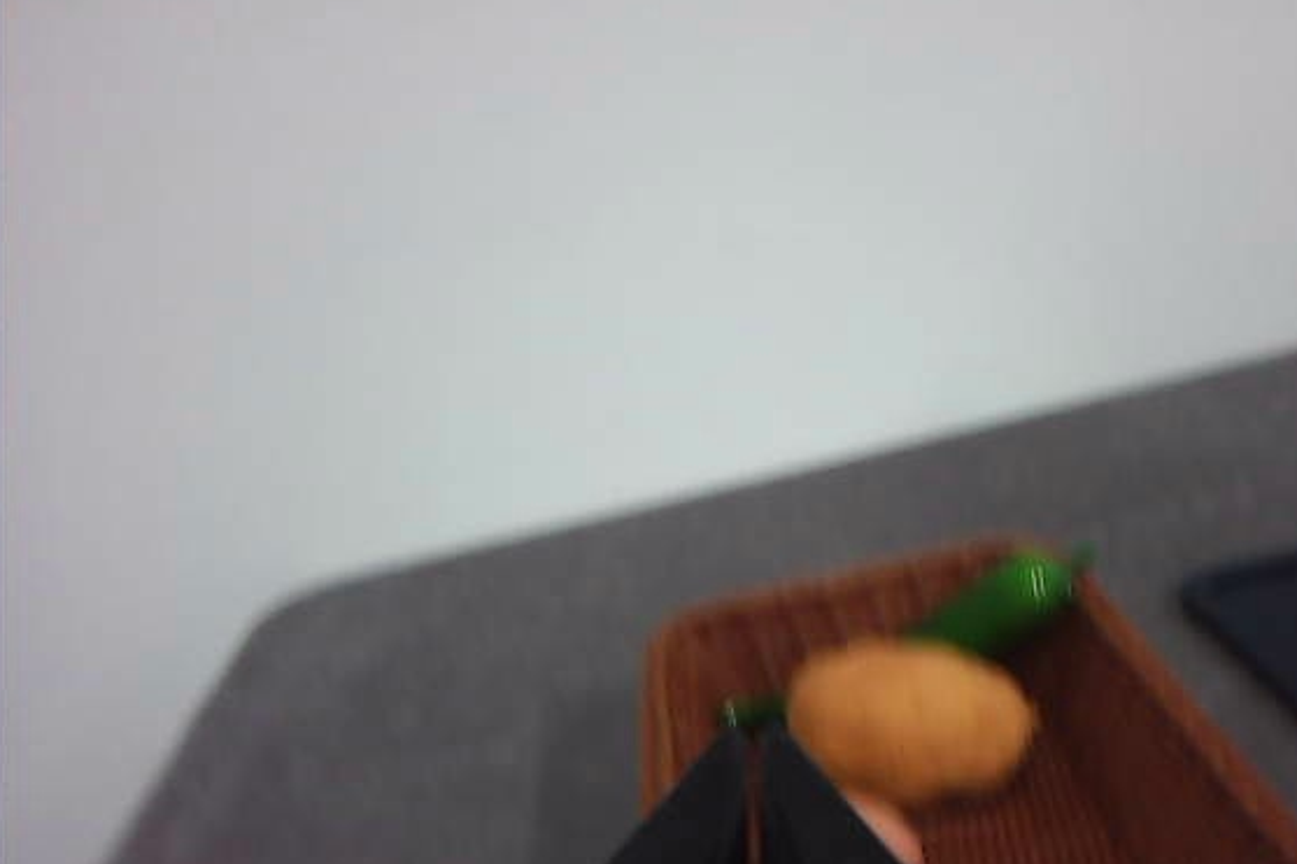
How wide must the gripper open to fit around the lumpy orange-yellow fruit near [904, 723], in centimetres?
6.0 cm.

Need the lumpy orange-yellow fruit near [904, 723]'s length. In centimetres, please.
9.3 cm.

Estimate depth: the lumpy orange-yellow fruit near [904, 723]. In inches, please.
15.4 in.

